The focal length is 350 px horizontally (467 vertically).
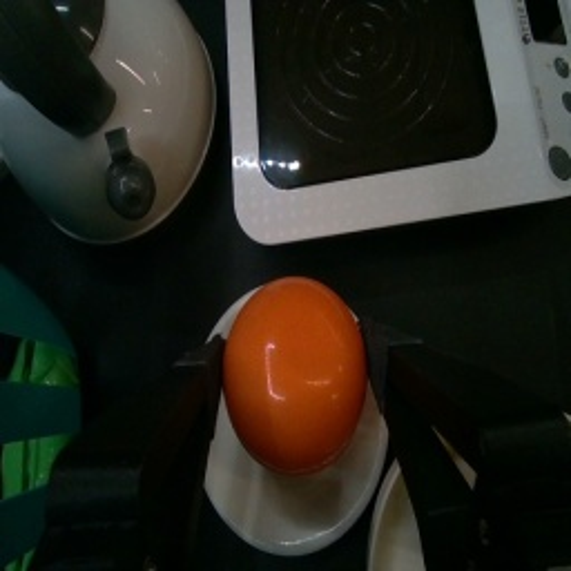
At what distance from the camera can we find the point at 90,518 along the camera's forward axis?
6.9 cm

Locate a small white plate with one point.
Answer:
[279, 498]

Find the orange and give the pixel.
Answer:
(295, 378)

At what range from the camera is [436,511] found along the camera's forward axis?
101 mm

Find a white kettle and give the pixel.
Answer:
(105, 114)

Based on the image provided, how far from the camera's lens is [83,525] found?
69 mm

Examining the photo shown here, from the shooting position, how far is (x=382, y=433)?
16.6cm

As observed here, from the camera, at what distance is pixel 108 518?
0.07 m

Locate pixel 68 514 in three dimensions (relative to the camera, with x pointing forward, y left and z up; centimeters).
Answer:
(6.8, 4.3, -3.4)

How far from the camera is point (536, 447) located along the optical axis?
72 millimetres

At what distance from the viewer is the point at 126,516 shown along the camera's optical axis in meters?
0.07

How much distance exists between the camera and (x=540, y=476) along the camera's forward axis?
7.2cm

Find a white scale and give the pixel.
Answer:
(398, 101)

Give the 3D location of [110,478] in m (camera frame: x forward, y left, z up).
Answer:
(0.069, 0.035, -0.029)

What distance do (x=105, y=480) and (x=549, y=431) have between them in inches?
3.61
